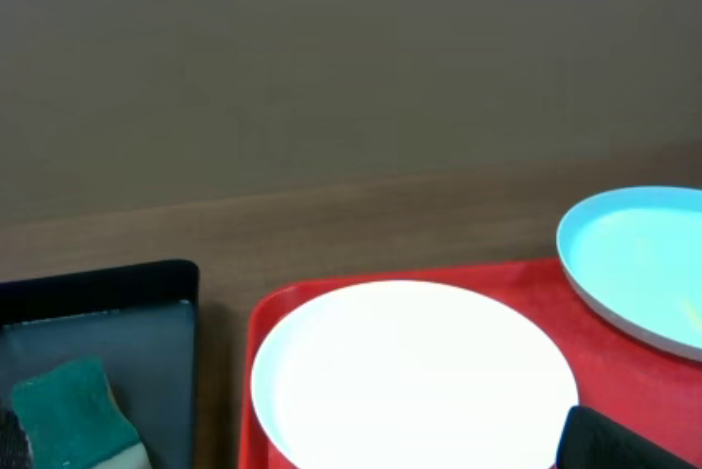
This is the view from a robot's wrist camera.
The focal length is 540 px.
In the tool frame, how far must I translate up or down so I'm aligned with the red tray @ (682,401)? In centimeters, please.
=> down by 14.0
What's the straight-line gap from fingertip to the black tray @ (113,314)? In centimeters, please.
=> 36.1
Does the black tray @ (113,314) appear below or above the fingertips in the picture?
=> above
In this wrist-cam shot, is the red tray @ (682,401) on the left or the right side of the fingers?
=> right
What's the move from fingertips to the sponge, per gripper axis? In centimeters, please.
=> left by 10.3 / down by 14.3 / forward by 12.7
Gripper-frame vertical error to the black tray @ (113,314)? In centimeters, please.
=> down by 16.4
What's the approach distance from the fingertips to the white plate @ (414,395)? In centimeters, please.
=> 18.1
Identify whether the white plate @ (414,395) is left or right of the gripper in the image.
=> right
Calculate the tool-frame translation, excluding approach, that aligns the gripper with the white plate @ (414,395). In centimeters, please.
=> right by 7.4 / down by 15.1
